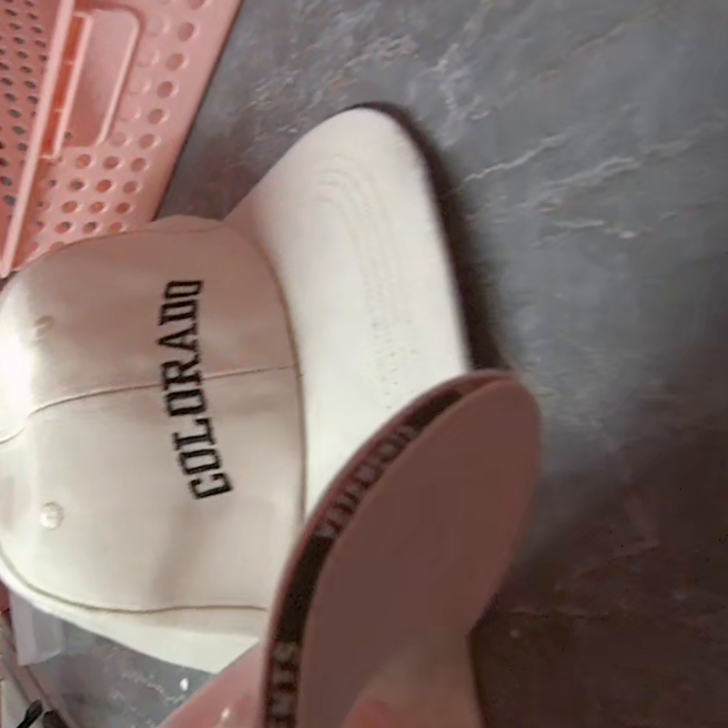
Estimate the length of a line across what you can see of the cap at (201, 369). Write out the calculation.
True size ≈ 21.4 cm
Opposite edges: (25, 598), (395, 121)
Size in the image = √((395 − 25)² + (598 − 121)²) = 604 px
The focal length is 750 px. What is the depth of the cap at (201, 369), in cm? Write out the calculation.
Distance = focal length × true size ÷ size in the image = 750 × 21.4 ÷ 604 = 26.6 cm
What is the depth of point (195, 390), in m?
0.29
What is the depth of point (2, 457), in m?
0.30
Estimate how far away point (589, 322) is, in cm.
20.2
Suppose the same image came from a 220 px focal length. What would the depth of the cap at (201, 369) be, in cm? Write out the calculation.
Distance = focal length × true size ÷ size in the image = 220 × 21.4 ÷ 604 = 7.8 cm
